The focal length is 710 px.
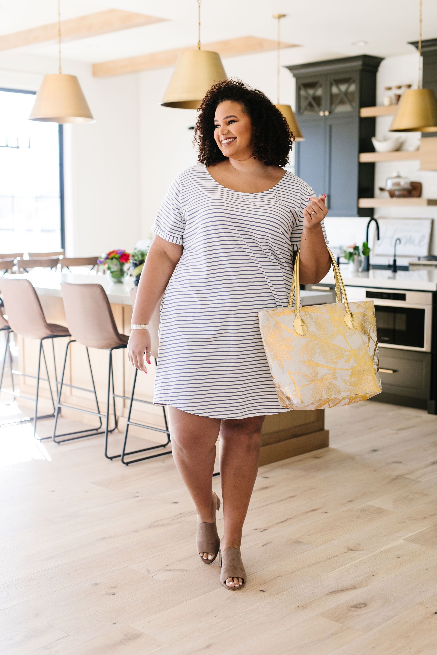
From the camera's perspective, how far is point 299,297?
6.77ft

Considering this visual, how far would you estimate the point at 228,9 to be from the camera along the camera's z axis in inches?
193

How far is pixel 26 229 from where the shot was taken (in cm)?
812

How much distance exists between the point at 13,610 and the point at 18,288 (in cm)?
215

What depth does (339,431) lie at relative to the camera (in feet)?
13.5

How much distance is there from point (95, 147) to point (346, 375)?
6944mm

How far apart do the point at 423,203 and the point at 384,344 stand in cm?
180

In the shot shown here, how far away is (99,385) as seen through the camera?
4.21 meters

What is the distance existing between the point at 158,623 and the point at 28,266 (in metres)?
4.27

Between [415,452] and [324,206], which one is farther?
[415,452]

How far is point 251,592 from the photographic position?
7.21ft

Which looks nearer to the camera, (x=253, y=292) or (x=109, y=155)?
(x=253, y=292)

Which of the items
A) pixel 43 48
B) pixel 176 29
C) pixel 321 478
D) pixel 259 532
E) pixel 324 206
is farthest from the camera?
pixel 43 48

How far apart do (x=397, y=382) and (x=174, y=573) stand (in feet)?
9.22

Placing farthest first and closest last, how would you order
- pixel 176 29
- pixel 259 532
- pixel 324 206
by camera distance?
pixel 176 29, pixel 259 532, pixel 324 206

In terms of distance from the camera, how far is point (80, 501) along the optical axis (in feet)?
9.82

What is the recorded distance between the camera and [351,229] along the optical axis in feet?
23.0

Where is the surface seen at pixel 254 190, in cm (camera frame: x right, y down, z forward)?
(11, -41, 215)

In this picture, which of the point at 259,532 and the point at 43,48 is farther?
the point at 43,48

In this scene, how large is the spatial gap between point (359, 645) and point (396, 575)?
1.52 ft

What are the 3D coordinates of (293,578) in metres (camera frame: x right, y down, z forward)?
(0.24, 0.81, 2.29)

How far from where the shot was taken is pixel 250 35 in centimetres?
594

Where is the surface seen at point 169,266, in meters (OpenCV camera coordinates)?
(-0.15, -0.19, 2.19)
